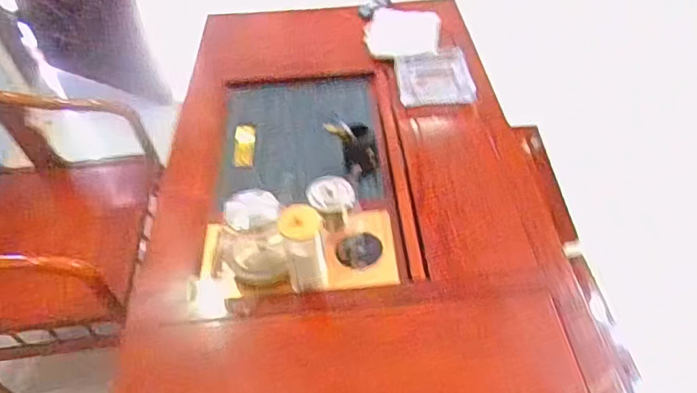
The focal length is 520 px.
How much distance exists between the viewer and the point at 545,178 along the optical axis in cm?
150.3

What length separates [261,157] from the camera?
128.1cm

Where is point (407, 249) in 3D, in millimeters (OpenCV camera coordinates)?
(114, 102, 996)

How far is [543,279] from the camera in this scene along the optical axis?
91.4cm

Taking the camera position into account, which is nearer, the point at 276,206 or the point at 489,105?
the point at 276,206

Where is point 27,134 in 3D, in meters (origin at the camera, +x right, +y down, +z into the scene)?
(-0.884, -0.170, 1.481)

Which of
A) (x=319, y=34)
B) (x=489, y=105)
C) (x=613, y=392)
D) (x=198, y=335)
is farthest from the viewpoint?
(x=319, y=34)

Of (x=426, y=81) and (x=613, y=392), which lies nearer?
(x=613, y=392)

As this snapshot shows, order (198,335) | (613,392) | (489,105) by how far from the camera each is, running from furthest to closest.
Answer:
(489,105), (198,335), (613,392)

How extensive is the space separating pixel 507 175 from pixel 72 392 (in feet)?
4.168

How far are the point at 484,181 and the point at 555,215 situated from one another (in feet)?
1.525

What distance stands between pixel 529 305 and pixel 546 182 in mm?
694

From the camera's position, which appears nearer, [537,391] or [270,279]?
[537,391]

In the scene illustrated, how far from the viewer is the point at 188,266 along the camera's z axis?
1.182 metres

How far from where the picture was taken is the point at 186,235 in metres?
1.208

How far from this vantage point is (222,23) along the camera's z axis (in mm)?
1857

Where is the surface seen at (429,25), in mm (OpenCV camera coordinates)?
(238, -502, 1530)

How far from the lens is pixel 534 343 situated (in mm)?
840

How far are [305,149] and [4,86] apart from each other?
5.676 ft

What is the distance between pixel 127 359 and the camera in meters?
0.815

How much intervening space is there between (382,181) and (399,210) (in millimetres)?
101

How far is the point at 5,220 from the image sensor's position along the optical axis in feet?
4.646

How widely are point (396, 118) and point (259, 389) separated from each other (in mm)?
741
